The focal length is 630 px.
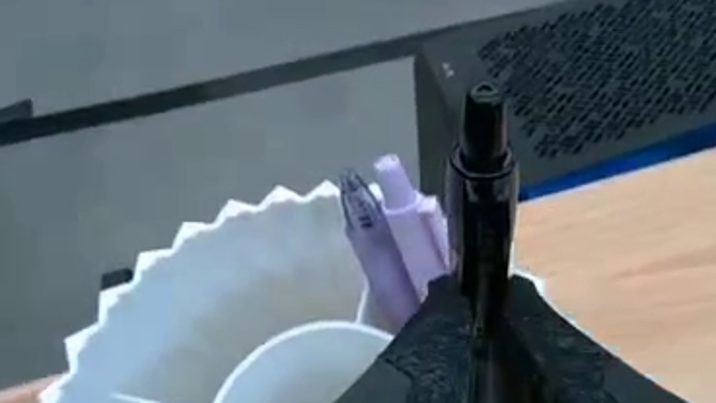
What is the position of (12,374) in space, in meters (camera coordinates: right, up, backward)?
(-0.633, -0.320, -1.228)

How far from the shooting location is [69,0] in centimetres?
181.9

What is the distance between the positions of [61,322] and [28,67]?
2.483 ft

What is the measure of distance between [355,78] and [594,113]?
90.5cm

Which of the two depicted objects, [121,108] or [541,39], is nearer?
[541,39]

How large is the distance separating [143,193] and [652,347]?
51.36 inches

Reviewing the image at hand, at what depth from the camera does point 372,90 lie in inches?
58.75

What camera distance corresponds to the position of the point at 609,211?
0.929ft

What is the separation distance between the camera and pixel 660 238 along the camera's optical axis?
0.273 metres

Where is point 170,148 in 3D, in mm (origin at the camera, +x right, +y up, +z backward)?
(-419, 118, -1473)

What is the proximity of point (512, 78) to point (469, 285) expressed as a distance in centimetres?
65.8

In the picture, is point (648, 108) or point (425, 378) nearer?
point (425, 378)

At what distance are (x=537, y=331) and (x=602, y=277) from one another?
0.203 m

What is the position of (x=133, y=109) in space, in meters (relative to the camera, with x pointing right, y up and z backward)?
(-0.528, 0.217, -1.557)

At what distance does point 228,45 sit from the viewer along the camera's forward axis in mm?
1636

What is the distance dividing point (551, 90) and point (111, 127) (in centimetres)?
114.9

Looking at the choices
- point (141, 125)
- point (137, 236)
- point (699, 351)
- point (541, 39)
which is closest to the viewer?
point (699, 351)

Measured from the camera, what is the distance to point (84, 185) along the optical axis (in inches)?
57.02

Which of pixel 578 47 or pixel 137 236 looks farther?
pixel 137 236

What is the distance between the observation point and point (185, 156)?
1456mm

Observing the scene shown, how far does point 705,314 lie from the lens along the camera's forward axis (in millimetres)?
251

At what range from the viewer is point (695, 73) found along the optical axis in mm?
691

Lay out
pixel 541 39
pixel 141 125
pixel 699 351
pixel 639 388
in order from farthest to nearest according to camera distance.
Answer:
pixel 141 125
pixel 541 39
pixel 699 351
pixel 639 388
